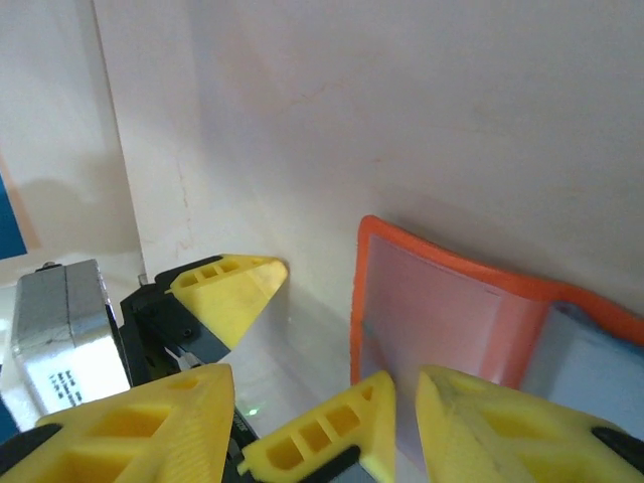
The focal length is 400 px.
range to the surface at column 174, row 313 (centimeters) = 20.9
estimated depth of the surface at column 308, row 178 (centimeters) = 19.6
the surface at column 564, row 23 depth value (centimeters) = 9.6
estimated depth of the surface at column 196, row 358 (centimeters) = 22.9
